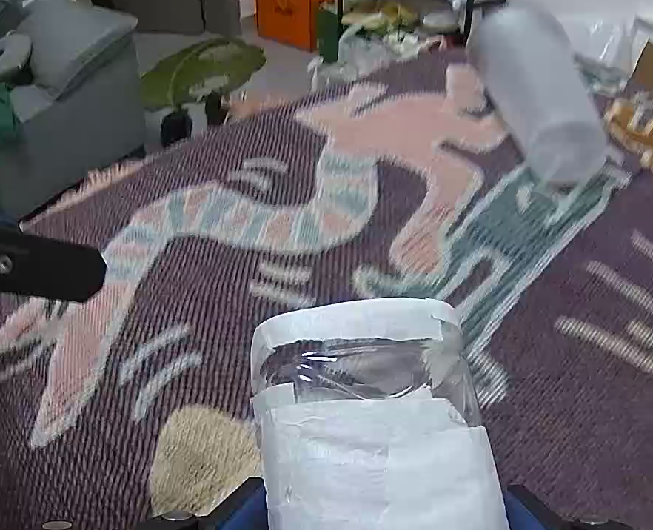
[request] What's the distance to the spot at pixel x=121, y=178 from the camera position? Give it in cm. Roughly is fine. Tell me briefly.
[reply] Roughly 37 cm from the viewpoint.
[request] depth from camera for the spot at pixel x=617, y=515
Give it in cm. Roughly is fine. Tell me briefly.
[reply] Close to 18 cm.
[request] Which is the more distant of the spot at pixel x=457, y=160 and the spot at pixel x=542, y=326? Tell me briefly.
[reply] That would be the spot at pixel x=457, y=160.
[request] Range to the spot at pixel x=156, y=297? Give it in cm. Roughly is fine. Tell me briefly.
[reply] About 27 cm from the camera.
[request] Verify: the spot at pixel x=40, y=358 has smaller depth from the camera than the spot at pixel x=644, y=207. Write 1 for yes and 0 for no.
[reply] 1
